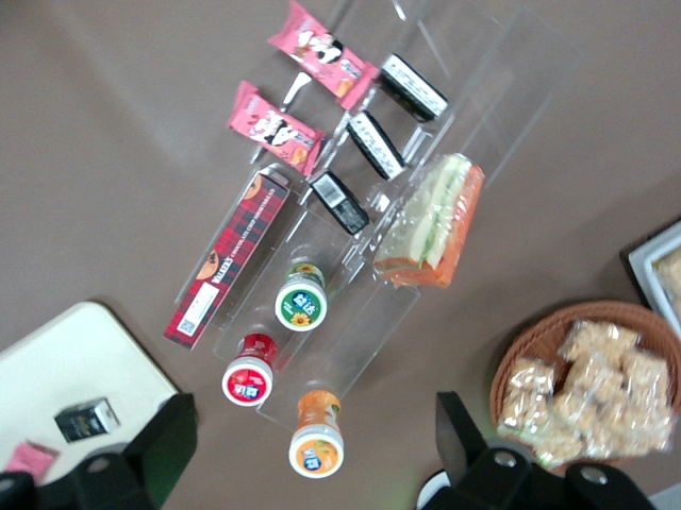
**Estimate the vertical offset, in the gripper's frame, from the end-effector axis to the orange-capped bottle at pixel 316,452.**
Down by 17.4 centimetres.

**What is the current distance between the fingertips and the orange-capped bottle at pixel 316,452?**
28.9 centimetres.

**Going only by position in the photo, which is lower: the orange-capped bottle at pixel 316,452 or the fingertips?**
The orange-capped bottle at pixel 316,452.

